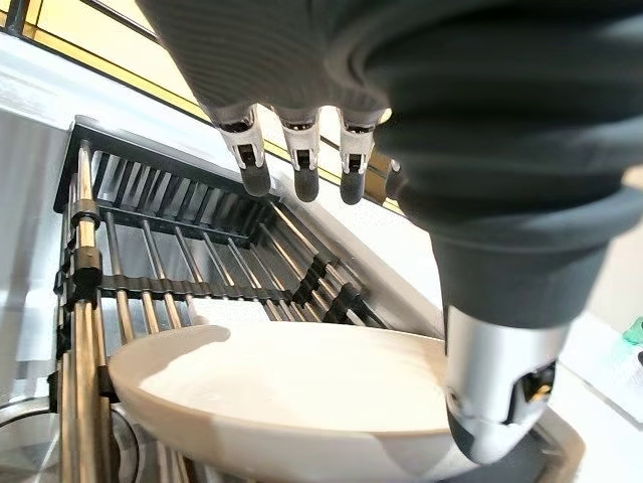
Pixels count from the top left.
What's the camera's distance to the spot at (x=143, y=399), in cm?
9.0 cm
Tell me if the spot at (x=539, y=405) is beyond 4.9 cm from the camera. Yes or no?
yes
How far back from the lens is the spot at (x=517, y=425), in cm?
7.3 cm
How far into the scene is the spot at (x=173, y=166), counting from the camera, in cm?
35.6 cm
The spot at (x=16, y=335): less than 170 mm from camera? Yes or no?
no
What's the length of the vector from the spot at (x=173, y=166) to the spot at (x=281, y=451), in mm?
356 mm
